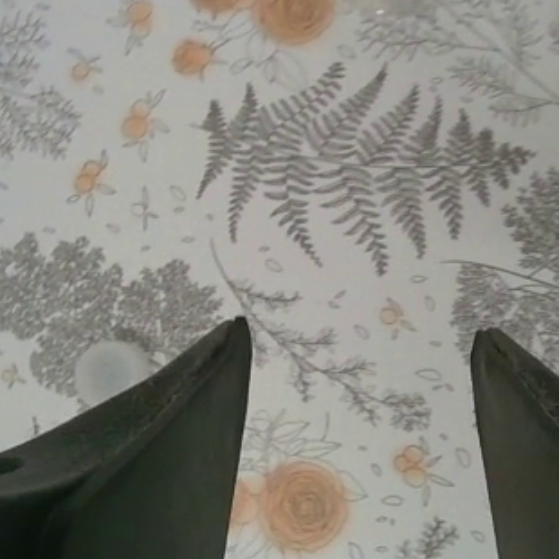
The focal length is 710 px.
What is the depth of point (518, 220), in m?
0.325
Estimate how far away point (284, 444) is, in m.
0.321
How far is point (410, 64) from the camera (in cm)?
34.1
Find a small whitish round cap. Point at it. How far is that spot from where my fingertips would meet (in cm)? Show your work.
Where the fingertips would meet: at (359, 339), depth ≈ 14.9 cm
Small whitish round cap: at (109, 366), depth ≈ 33.3 cm
Forward = object depth - fingertip depth = 33.3 - 14.9 = 18.4 cm
Right of the fingertips ≈ -12.0 cm
Down from the fingertips ≈ 3.7 cm
Total distance = sqrt(forward^2 + right^2 + down^2) = sqrt(18.4^2 + (-12.0)^2 + 3.7^2) = 22.3 cm
